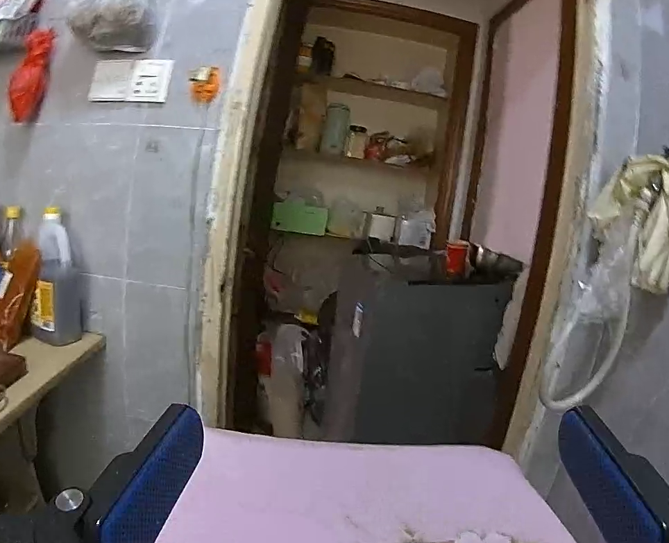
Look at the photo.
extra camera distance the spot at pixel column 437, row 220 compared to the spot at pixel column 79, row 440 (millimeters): 1180
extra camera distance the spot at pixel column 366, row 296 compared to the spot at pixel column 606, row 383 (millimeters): 481
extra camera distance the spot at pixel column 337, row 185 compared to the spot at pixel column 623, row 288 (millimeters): 1451
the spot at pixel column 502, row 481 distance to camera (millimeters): 482
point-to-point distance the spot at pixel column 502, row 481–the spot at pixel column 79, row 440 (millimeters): 898
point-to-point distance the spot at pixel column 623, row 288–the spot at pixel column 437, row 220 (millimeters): 1367
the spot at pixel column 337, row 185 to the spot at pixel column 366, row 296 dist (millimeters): 993
